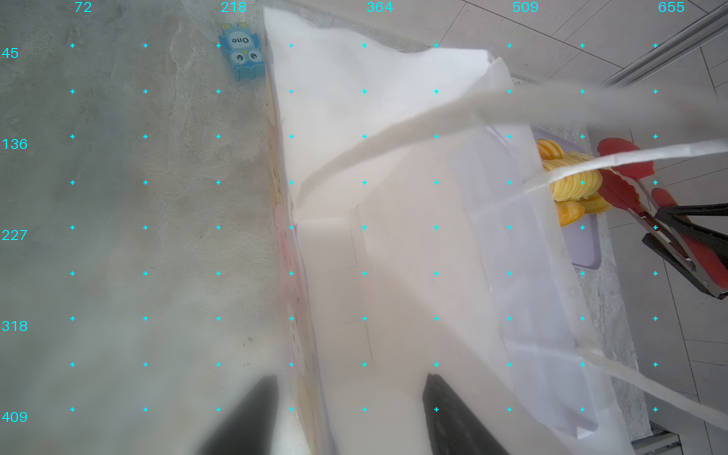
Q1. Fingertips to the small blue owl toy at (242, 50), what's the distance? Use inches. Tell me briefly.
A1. Close to 16.4 in.

